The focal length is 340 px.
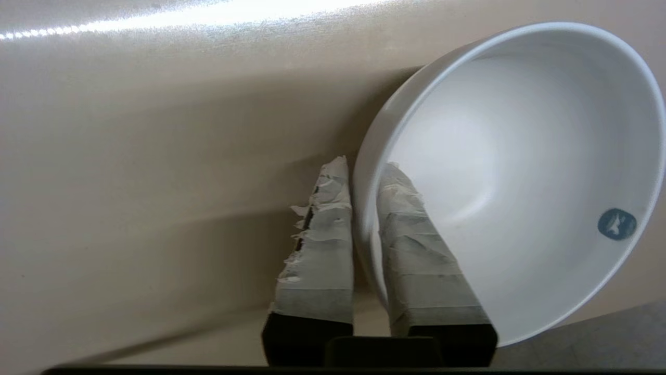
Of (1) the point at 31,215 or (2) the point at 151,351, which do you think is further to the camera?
(2) the point at 151,351

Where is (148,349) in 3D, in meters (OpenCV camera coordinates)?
(-0.094, 0.081, 0.172)

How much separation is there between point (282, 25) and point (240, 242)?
0.317ft

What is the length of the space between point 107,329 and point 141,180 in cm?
7.8

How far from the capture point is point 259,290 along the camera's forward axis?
17.4 cm

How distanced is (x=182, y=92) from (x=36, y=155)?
2.35 inches

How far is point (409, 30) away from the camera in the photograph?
0.15 meters

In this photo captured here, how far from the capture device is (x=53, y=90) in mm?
124

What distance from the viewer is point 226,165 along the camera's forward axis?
0.15 meters

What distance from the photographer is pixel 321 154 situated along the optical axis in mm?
157

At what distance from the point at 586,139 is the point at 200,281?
180mm

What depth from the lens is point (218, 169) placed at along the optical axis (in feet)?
0.48

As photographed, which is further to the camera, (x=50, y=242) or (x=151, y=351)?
(x=151, y=351)

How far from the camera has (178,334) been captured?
0.564ft

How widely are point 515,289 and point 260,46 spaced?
0.488 feet

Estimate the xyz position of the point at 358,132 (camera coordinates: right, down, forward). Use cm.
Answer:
(1.1, -2.7, 15.8)

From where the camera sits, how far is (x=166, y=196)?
0.480ft

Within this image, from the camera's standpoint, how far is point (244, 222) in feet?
0.52

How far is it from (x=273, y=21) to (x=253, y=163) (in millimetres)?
58

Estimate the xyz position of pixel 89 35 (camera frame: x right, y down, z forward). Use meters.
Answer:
(-0.087, -0.054, 0.120)
